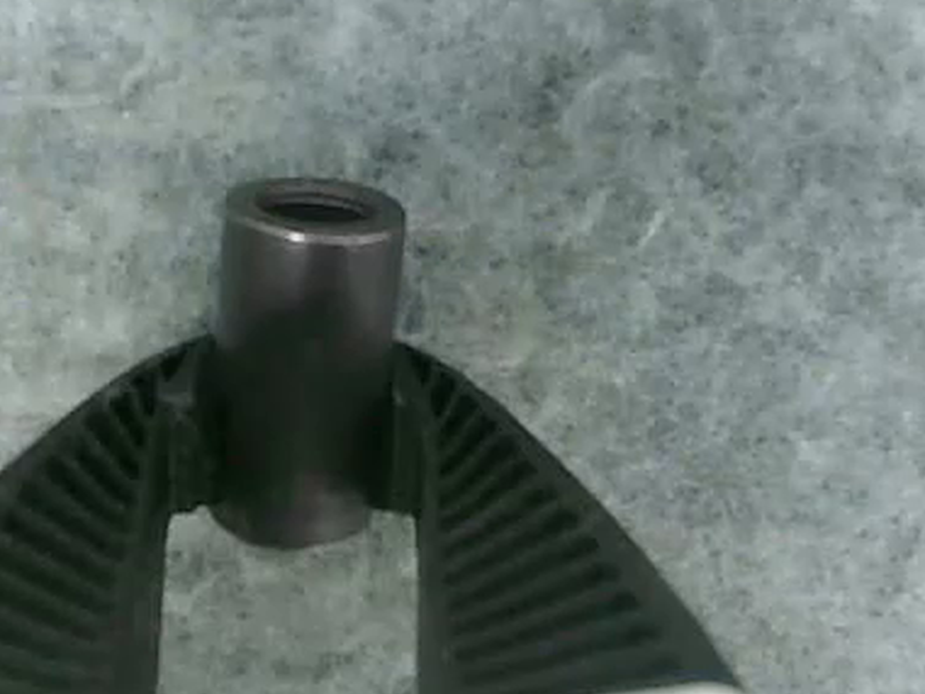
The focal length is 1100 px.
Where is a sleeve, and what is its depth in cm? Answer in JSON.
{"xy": [307, 320], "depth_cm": 11.2}
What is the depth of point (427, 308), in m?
0.137
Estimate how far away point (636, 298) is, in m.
0.139
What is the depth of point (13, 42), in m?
0.128
